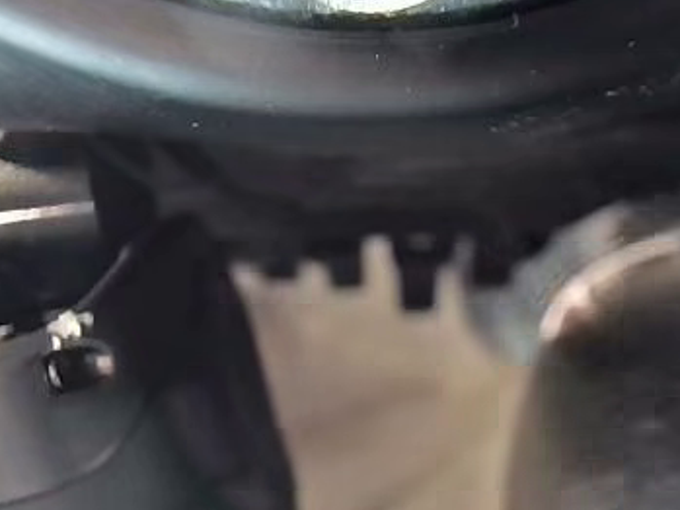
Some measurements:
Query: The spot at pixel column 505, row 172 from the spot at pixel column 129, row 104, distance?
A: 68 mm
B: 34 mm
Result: B
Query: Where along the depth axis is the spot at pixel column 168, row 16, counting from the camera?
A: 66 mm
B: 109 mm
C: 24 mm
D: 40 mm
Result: D
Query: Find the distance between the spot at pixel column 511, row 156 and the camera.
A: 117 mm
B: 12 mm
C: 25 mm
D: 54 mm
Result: D
